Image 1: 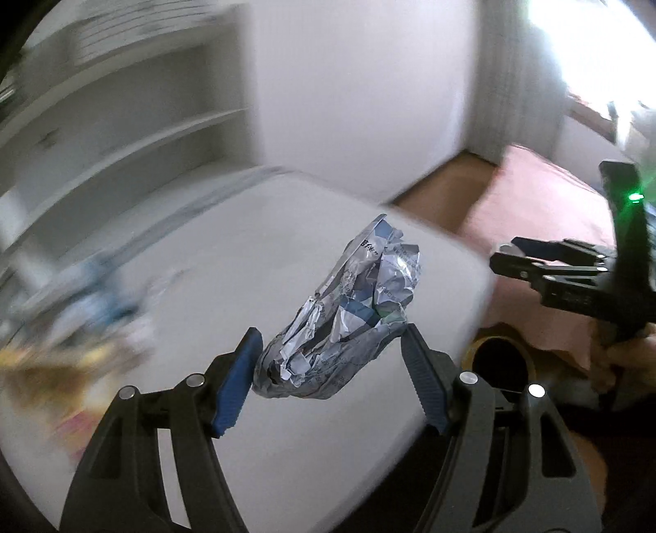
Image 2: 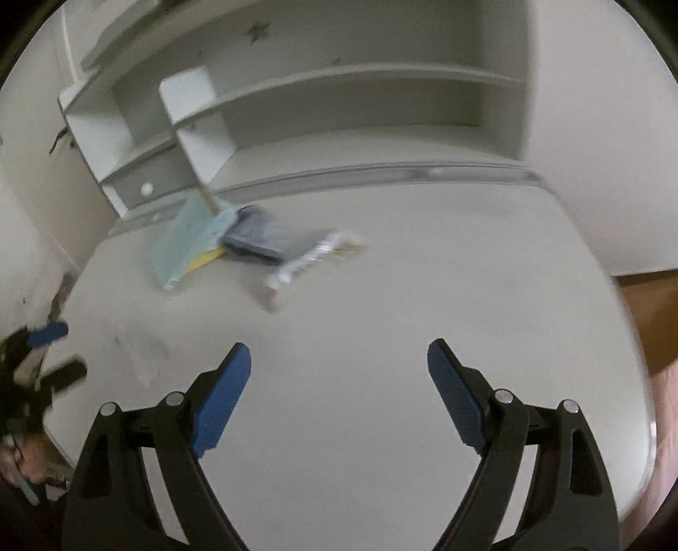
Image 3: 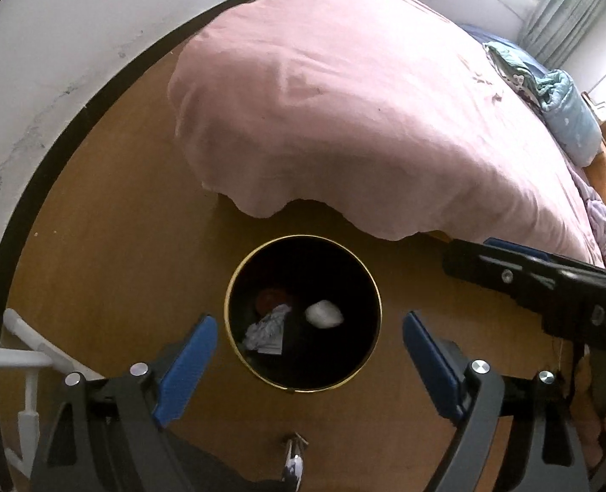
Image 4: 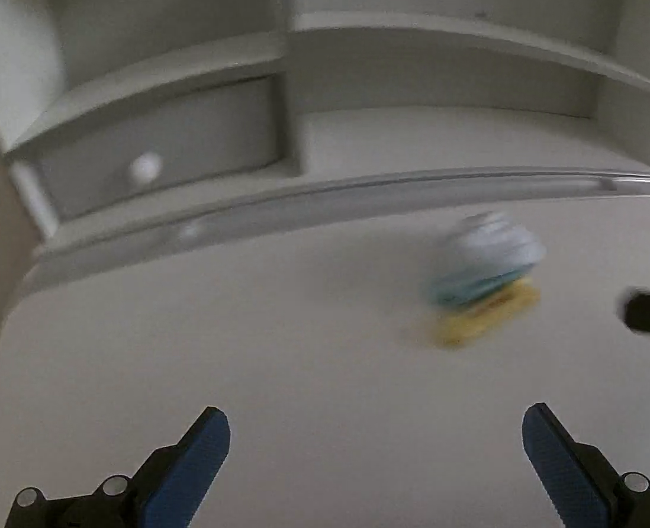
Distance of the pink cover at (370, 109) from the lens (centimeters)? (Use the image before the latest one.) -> 30.2 cm from the camera.
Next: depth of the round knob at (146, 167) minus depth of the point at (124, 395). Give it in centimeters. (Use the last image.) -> 9.4 cm more distance.
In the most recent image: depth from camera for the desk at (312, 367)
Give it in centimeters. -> Roughly 17.7 cm from the viewpoint.
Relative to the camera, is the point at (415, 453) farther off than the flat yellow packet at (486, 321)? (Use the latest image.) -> No
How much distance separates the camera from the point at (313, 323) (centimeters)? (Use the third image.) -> Somewhere near 53.5 cm.
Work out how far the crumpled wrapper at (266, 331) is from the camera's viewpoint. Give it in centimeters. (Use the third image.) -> About 48.1 cm.
